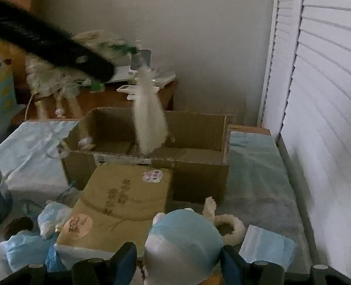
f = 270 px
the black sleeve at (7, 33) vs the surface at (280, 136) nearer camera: the black sleeve at (7, 33)
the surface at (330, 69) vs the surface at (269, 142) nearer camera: the surface at (330, 69)
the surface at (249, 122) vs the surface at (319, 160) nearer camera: the surface at (319, 160)
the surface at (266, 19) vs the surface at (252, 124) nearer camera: the surface at (266, 19)
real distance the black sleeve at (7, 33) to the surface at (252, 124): 103.8cm
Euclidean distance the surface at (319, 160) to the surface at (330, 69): 12.4cm
